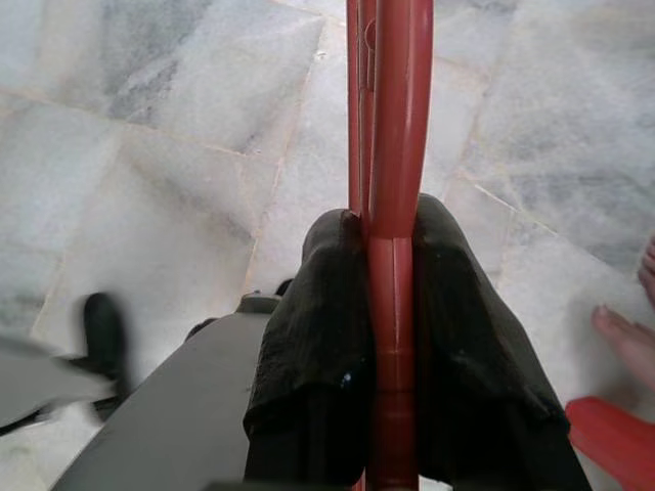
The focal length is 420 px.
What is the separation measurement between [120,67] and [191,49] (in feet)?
0.372

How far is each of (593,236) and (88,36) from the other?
844 mm

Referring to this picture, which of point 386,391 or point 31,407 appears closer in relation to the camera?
point 386,391

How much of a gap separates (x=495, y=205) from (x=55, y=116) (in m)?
0.688

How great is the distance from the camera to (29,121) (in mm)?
640

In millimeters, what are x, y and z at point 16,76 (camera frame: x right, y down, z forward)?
(-477, -248, 643)

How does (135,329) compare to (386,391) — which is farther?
(135,329)

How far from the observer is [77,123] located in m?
0.638

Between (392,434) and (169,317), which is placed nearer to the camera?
(392,434)

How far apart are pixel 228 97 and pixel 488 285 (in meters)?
0.641

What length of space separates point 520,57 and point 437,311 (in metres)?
0.706

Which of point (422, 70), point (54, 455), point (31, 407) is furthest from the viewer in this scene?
point (54, 455)

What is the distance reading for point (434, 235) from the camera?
0.235 feet

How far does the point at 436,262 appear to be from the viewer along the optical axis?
0.219 feet

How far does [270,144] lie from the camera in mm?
636

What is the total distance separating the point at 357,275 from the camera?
0.219 feet

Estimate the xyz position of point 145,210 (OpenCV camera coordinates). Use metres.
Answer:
(-0.275, -0.042, 0.634)

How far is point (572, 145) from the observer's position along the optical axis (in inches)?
25.05

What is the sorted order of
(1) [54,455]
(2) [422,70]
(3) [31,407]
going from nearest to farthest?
(2) [422,70] < (3) [31,407] < (1) [54,455]

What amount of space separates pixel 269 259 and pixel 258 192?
4.04 inches

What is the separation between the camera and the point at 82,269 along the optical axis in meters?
0.635

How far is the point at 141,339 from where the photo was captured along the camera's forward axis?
623mm

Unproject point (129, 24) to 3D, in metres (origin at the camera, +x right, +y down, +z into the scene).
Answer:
(-0.304, -0.330, 0.643)
